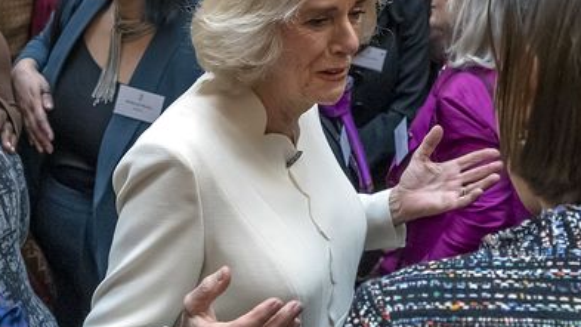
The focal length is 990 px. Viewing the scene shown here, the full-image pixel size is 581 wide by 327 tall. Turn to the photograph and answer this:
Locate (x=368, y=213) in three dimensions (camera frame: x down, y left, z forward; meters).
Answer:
(0.11, -0.18, 2.27)

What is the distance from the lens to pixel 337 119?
3240mm

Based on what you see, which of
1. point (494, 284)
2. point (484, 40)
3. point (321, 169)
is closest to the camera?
point (494, 284)

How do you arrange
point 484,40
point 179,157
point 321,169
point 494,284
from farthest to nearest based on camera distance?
point 484,40
point 321,169
point 179,157
point 494,284

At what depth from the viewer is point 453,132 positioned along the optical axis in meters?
2.64

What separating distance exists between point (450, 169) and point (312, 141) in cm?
31

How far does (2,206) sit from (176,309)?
610 mm

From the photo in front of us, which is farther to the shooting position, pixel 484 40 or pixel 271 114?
pixel 484 40

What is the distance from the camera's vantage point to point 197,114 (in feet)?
6.08

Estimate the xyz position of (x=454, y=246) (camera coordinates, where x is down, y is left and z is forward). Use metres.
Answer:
(0.22, -0.44, 2.63)

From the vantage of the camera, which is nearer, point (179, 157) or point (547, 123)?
point (547, 123)

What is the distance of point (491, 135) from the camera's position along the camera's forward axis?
2.59 metres

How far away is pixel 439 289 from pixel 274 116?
1020mm

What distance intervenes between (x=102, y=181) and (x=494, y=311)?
73.7 inches

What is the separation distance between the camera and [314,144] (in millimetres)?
2135

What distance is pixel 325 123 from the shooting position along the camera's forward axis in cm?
319

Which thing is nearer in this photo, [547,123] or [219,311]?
[547,123]

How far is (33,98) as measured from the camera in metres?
2.96

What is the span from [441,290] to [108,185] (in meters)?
1.81

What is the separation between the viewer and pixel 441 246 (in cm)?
268

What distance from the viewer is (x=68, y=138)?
3.03 metres

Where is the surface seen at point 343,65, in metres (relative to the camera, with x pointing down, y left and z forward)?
(-0.20, -0.11, 1.98)

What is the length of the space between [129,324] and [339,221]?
1.60 feet
